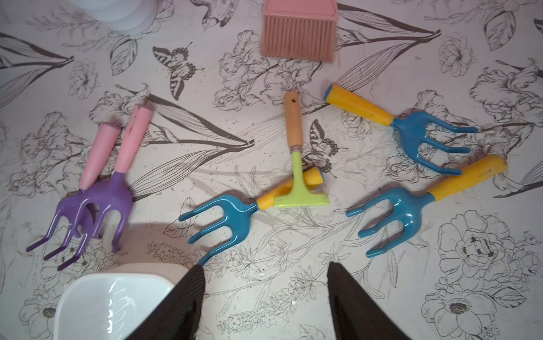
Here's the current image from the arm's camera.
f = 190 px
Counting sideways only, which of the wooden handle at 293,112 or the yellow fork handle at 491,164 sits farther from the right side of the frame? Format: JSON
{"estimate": "the wooden handle"}
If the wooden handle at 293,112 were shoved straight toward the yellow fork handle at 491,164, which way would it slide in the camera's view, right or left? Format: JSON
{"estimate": "right"}
